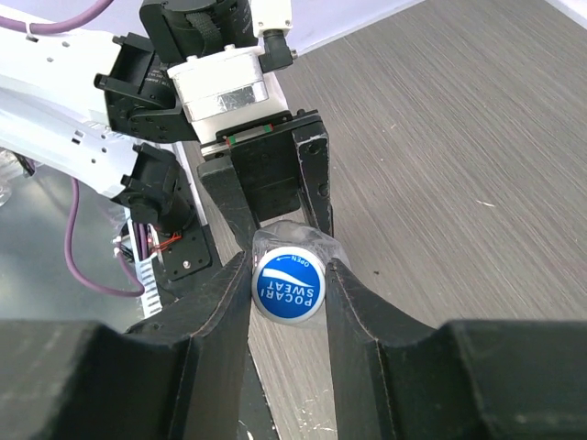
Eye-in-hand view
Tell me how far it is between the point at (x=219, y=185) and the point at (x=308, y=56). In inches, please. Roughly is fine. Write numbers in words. twenty-two inches
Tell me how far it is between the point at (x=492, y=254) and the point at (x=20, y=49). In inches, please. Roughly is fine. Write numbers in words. twenty-one inches
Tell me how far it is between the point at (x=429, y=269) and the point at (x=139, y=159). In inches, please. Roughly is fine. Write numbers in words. fifteen inches
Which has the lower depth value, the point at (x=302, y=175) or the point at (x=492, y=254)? the point at (x=302, y=175)
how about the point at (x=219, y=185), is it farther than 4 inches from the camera yes
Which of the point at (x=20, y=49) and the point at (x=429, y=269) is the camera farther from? the point at (x=429, y=269)
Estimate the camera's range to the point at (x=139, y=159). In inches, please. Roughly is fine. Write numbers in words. seventeen inches
